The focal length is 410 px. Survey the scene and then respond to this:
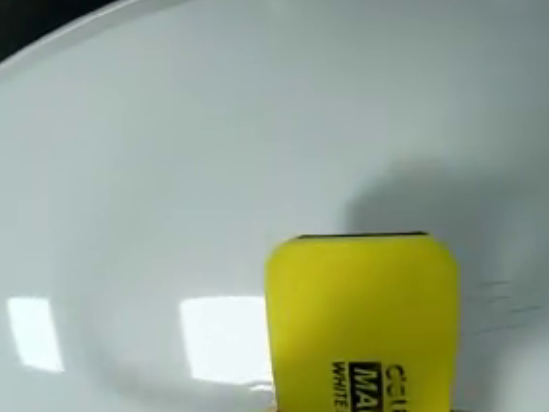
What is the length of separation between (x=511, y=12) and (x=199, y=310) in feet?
0.59

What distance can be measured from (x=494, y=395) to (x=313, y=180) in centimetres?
11.4

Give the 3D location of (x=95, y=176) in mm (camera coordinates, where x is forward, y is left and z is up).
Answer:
(188, 90, 16)

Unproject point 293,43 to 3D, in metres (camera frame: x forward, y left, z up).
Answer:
(0.157, -0.005, 0.066)

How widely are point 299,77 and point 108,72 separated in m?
0.10

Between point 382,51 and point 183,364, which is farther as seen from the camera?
point 183,364

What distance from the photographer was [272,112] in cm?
15.9

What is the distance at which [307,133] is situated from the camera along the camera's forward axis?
0.15m

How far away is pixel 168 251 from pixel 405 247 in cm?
11.9

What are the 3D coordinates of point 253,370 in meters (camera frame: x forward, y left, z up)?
(0.164, 0.011, -0.070)

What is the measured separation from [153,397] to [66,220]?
0.10 meters

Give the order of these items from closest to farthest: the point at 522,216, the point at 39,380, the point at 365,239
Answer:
1. the point at 365,239
2. the point at 522,216
3. the point at 39,380

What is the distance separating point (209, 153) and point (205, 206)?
0.02 meters

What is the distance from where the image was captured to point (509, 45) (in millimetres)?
130

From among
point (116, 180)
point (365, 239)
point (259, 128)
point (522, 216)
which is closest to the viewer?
point (365, 239)

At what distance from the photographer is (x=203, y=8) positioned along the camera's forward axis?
170mm

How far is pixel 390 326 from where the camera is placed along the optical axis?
84 mm

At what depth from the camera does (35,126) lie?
205mm

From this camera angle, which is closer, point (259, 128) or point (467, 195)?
point (467, 195)

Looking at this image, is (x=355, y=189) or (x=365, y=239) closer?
(x=365, y=239)

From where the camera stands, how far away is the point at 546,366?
12.6cm

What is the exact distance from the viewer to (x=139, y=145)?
0.18m

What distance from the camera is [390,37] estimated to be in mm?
144
